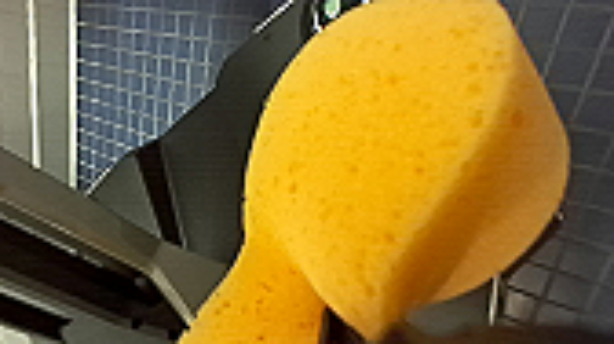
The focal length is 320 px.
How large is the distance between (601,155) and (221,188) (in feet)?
1.695

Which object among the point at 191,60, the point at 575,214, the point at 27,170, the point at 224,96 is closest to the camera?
the point at 27,170

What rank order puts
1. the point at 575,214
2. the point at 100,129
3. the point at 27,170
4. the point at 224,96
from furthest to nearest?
1. the point at 100,129
2. the point at 575,214
3. the point at 224,96
4. the point at 27,170

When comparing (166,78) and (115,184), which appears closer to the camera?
(115,184)

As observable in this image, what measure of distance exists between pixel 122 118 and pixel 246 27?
490mm

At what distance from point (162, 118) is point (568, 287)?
888 millimetres

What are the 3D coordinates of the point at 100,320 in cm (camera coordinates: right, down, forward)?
(-16.0, 11.8, 25.7)

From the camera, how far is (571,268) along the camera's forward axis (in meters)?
0.471

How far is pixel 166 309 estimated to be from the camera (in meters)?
0.270

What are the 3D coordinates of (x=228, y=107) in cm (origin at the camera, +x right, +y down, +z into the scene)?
(-7.8, -7.5, 35.8)

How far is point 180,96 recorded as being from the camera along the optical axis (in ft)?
2.540

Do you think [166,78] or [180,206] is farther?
[166,78]

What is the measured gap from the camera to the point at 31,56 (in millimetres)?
896

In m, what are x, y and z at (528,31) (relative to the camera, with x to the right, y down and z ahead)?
(0.320, -0.200, 0.440)

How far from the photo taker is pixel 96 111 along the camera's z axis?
37.60 inches

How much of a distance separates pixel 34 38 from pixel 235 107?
91.2 cm

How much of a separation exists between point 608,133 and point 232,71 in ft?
1.630

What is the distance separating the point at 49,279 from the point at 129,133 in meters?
0.755

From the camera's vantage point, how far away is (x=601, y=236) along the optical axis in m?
0.448

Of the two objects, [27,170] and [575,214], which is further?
[575,214]

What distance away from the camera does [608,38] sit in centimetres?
40.5

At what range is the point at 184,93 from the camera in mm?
766

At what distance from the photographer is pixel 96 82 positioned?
3.063ft
